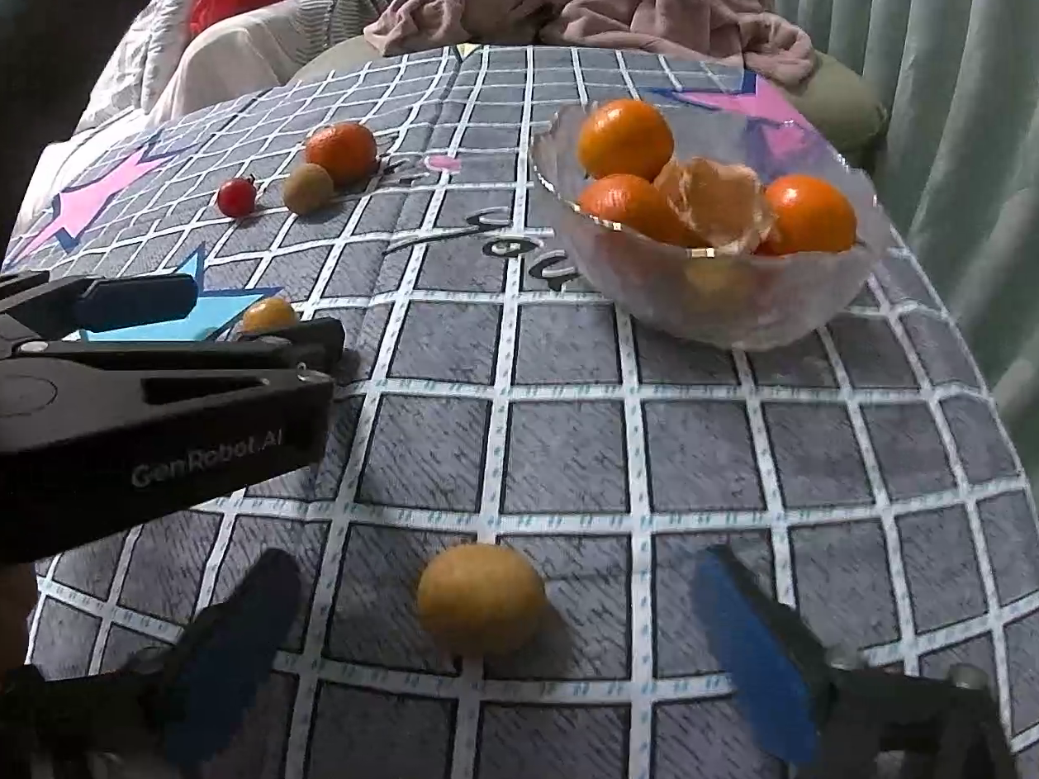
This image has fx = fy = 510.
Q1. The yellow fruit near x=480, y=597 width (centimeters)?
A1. 2.7 cm

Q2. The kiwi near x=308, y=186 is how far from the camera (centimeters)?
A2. 22.1 cm

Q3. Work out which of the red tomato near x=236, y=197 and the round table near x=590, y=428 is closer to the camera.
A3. the round table

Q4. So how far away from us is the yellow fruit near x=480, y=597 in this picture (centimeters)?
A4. 9.7 cm

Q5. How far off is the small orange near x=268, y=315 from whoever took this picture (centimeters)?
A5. 16.1 cm

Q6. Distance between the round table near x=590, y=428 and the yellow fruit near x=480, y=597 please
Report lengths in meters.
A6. 0.064 m

